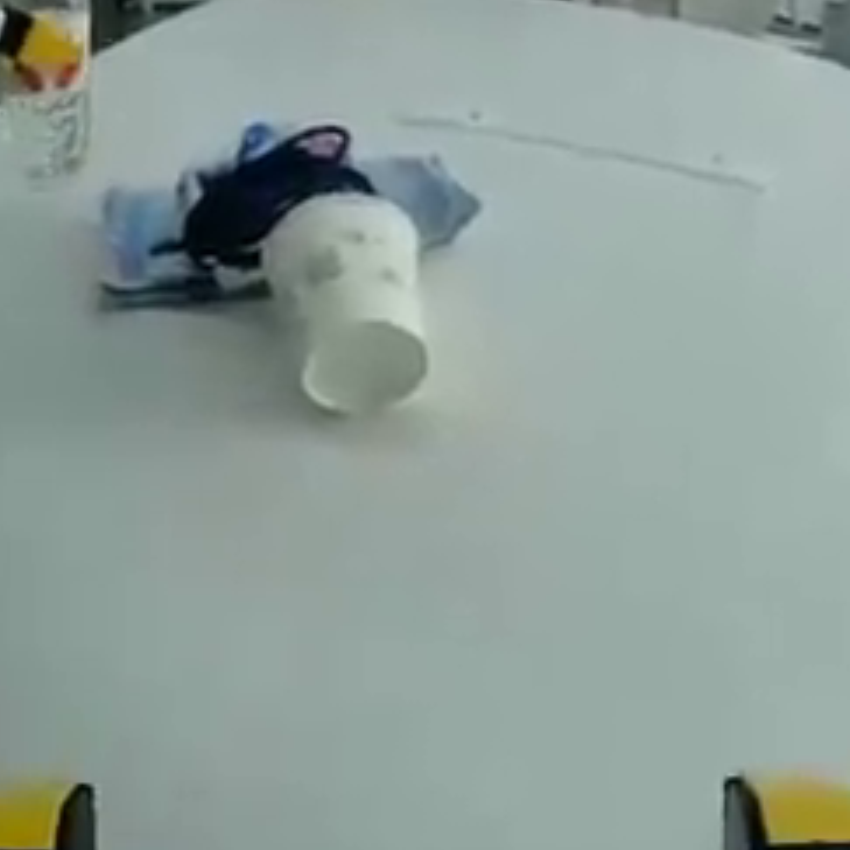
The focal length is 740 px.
the white paper cup near 341,253 width (real) = 52 millimeters
depth of the blue cloth near 148,278 = 369 millimeters
depth of the white paper cup near 341,253 = 294 millimeters
